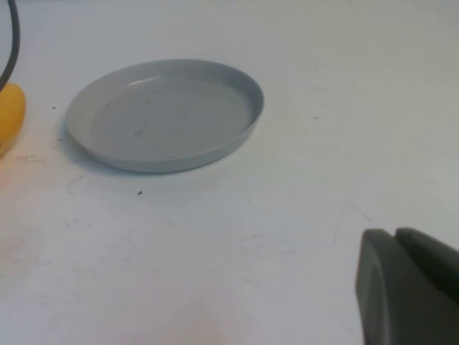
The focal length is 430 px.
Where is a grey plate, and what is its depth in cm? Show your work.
Pixel: (168, 115)
Edges: (67, 116), (259, 116)
Size in the image = 259 - 67 = 192 px
Real size ≈ 18.0 cm
Depth = focal length * real size / size in the image = 430 * 18.0 / 192 = 40.3 cm
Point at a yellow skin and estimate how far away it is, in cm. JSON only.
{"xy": [11, 114], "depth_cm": 39.5}
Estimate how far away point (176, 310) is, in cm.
26.1
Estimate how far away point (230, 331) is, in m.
0.25
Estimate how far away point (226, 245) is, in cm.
29.8
